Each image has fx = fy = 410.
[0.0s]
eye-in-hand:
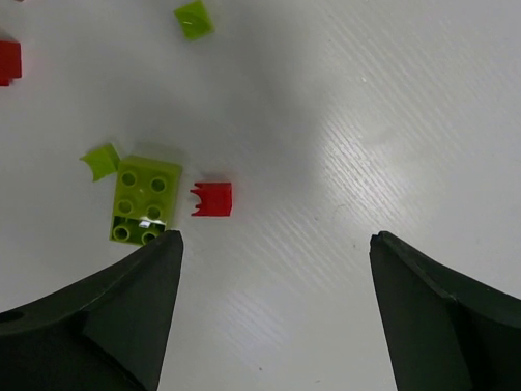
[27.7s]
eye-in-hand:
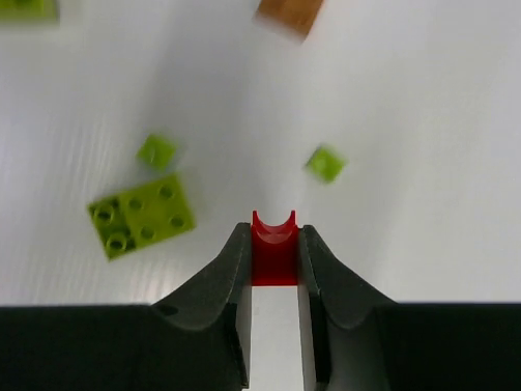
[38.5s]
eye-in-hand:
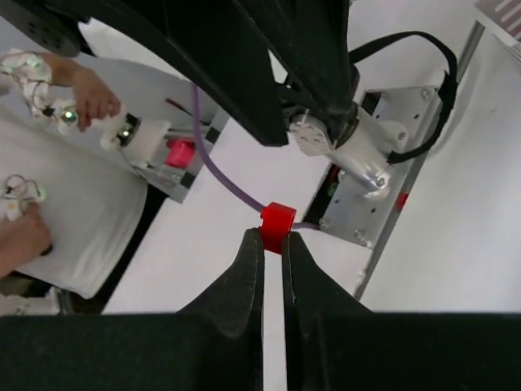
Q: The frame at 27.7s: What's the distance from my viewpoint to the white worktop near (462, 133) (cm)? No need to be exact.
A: 26 cm.
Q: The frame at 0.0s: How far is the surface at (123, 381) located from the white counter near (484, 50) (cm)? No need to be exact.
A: 24 cm.
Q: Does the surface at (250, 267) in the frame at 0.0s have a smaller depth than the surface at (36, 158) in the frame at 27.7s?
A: No.
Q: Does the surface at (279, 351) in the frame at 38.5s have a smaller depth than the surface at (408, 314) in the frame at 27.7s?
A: No.
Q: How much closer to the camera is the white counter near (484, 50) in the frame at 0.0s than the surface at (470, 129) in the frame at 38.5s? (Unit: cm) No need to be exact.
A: 18 cm.
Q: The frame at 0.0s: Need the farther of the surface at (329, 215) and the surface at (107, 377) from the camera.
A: The surface at (329, 215).
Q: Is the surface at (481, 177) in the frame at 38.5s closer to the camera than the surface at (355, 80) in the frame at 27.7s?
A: No.
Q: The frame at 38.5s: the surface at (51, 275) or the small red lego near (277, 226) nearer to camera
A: The small red lego near (277, 226).
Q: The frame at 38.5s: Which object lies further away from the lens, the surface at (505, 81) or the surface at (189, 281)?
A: The surface at (189, 281).
